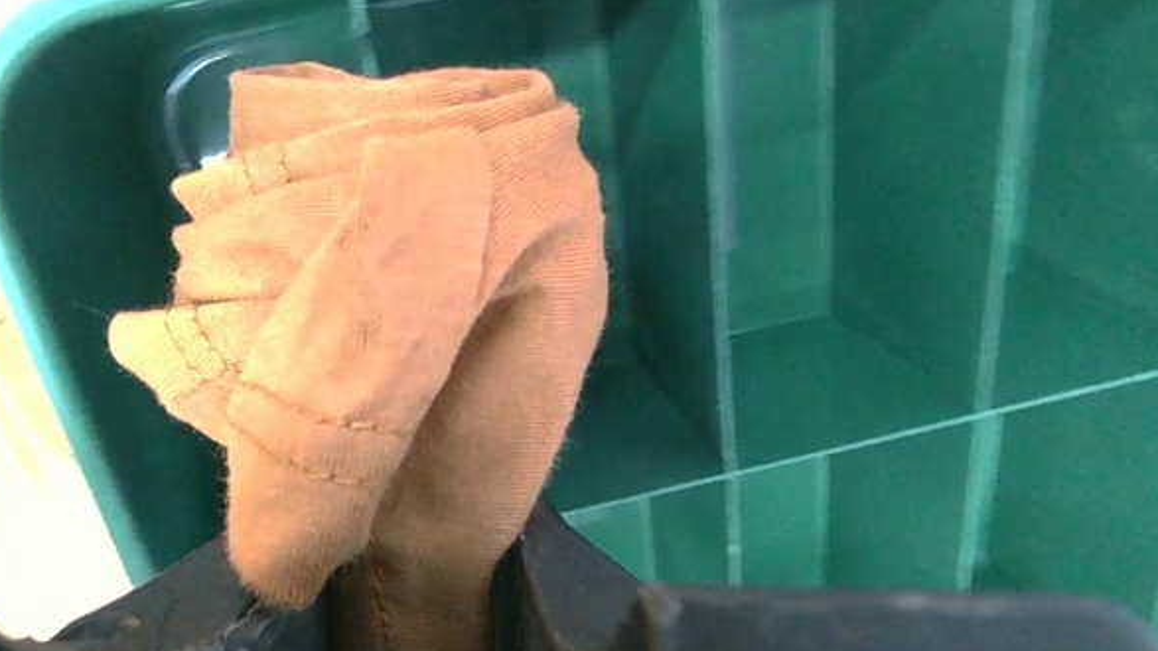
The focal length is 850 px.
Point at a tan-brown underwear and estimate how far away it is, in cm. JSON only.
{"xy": [397, 316], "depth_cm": 8.7}
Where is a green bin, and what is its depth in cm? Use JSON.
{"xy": [890, 198], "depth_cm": 21.4}
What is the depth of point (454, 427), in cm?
9.8
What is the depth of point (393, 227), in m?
0.087
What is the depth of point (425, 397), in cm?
9.0
